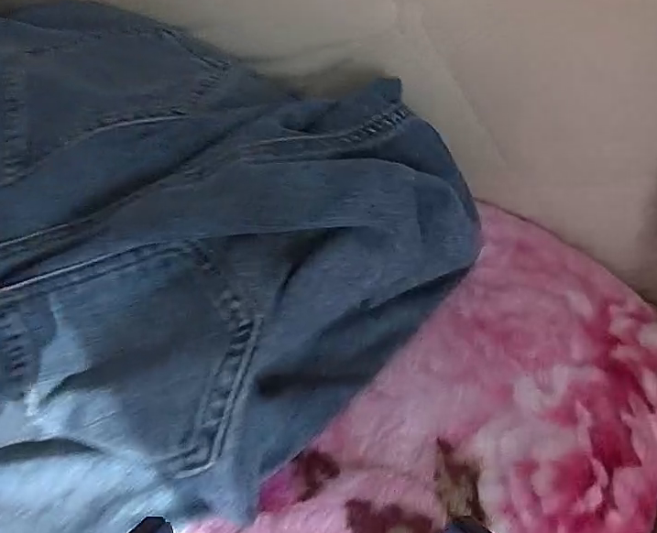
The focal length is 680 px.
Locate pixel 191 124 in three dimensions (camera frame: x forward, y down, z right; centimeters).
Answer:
(32.6, -7.0, -6.5)

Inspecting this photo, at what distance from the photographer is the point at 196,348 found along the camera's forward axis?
27.1 centimetres

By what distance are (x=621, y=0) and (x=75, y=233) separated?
0.282 m

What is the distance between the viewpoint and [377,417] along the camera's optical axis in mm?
315

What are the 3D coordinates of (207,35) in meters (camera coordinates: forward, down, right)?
(0.399, -0.143, -0.072)

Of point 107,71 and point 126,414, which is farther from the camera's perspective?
point 107,71

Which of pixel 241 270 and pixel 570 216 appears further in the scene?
pixel 570 216

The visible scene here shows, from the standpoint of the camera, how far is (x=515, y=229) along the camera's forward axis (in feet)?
1.245

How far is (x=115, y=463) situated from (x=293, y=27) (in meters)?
0.253

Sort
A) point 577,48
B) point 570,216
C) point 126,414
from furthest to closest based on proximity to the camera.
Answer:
point 570,216
point 577,48
point 126,414

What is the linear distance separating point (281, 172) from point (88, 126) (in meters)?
0.111

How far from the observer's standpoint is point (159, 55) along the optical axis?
37.3 cm

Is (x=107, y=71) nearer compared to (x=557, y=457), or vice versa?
(x=557, y=457)

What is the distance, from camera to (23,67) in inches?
14.09

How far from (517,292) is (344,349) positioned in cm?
10.0

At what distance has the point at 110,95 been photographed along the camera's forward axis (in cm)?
34.5

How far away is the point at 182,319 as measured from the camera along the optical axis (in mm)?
281

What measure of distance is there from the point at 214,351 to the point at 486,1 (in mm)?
217

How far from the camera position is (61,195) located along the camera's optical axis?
0.315 metres

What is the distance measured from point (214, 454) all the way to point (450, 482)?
11.0 centimetres

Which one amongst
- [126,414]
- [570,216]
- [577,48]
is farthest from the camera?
[570,216]

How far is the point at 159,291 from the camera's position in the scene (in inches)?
11.56

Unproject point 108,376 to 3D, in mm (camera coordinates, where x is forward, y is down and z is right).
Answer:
(283, 46, -95)
